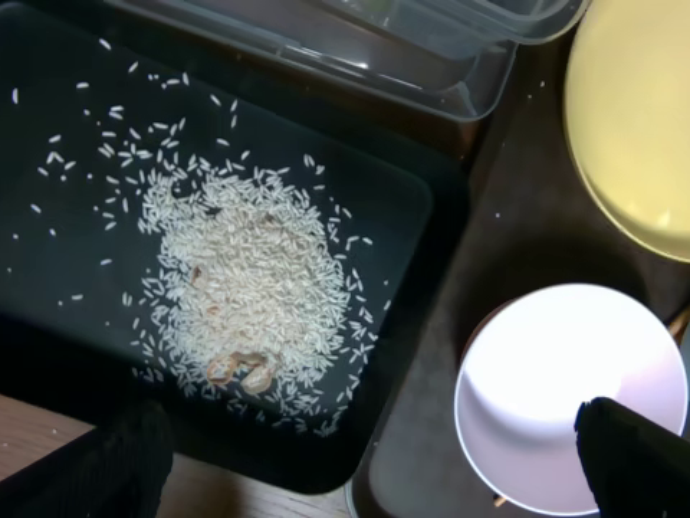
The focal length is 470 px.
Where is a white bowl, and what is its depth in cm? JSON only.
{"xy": [571, 346], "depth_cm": 27.8}
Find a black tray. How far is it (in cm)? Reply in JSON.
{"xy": [33, 353], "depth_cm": 25.5}
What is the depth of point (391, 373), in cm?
25.8
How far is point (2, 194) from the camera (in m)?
0.246
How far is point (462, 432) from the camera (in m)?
0.237
